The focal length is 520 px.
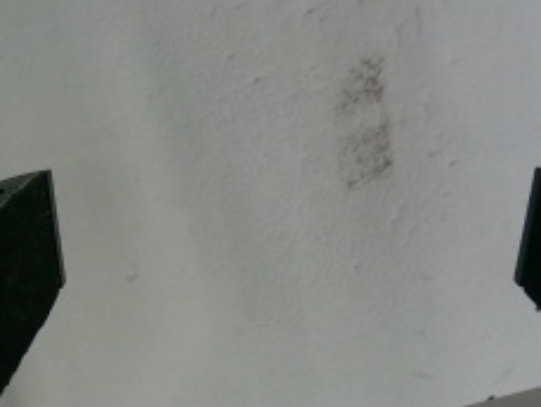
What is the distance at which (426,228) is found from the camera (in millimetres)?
232

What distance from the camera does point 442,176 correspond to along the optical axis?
0.744ft

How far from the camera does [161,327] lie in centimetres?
22.9

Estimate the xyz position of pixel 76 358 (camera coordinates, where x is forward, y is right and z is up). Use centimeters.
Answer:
(22.8, -8.7, -6.9)

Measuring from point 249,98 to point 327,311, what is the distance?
0.102m

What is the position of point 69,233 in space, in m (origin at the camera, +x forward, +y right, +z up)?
(0.212, -0.085, -0.012)

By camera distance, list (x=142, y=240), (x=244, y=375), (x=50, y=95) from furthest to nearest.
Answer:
(x=244, y=375)
(x=142, y=240)
(x=50, y=95)

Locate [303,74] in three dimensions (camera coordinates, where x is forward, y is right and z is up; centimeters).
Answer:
(20.6, 1.3, 5.2)

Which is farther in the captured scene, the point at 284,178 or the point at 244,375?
the point at 244,375

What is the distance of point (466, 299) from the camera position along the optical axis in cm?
24.5

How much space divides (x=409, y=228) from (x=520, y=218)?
5.1cm

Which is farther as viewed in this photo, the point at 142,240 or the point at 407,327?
the point at 407,327

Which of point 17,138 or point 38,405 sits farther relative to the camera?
point 38,405

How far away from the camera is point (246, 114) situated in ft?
0.682

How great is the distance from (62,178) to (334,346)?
0.465ft

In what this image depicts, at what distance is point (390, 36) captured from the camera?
0.680 feet

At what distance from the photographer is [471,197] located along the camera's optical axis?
23.1 centimetres

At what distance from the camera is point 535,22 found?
21.5 cm

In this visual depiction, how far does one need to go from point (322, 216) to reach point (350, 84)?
0.187 feet

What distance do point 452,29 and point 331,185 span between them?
0.262 ft

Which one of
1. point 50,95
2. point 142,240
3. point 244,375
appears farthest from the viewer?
point 244,375

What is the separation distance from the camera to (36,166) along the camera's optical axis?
0.663 ft

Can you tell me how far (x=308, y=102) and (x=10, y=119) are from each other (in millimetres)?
120
